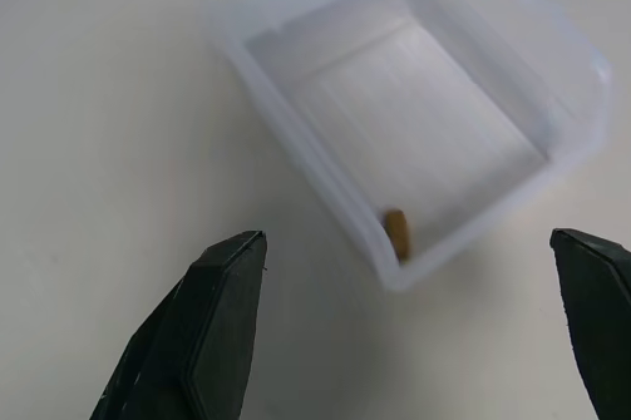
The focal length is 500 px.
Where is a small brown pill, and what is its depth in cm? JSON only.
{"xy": [397, 226], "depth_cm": 18.6}
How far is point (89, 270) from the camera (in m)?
0.17
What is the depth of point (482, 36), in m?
0.21
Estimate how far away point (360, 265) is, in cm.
18.3
